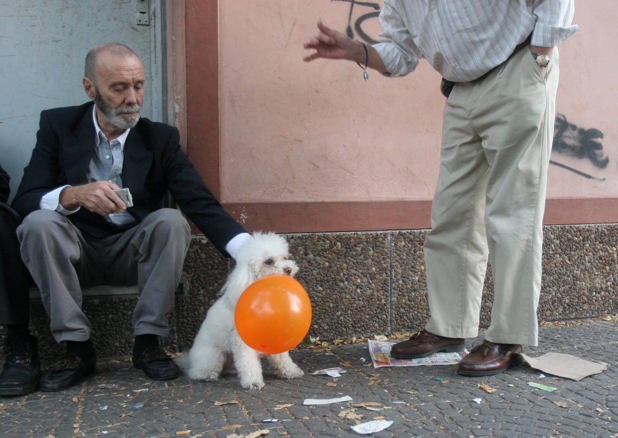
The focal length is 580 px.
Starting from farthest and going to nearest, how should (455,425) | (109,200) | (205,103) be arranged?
(205,103) → (109,200) → (455,425)

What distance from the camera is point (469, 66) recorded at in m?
2.73

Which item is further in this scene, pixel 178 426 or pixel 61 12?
pixel 61 12

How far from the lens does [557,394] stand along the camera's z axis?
8.23 ft

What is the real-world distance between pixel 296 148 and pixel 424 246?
1069 mm

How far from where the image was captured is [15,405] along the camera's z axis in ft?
8.31

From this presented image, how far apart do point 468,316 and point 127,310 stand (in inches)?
72.8

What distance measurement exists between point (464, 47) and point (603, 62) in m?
2.03

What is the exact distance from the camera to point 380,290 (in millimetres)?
3682

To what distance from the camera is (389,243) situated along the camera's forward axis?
12.1 feet

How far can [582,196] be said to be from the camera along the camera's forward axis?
13.6 ft

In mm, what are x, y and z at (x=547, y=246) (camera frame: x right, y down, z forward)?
(1609, 184, 3941)

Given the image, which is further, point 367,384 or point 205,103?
point 205,103

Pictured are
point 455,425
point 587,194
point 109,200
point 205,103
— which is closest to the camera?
point 455,425

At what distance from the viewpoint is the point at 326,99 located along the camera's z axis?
368cm

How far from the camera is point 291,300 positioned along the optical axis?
95.1 inches

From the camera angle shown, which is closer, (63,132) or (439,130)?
(63,132)

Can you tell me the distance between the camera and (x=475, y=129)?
2.82m

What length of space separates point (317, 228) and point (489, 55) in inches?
57.5

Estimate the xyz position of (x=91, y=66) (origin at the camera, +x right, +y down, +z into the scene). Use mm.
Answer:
(-1159, -810, 3104)

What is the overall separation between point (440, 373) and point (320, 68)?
197 centimetres

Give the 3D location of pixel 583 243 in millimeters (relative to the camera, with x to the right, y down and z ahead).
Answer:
(1902, 172, 4035)

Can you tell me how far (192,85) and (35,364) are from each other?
67.2 inches
